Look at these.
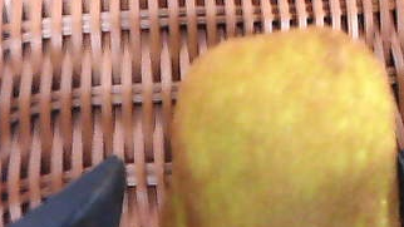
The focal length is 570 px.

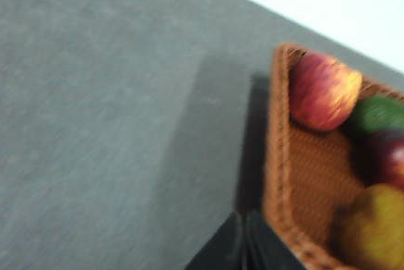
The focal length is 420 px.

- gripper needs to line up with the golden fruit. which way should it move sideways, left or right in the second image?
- Right
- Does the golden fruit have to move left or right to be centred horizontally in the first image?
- Left
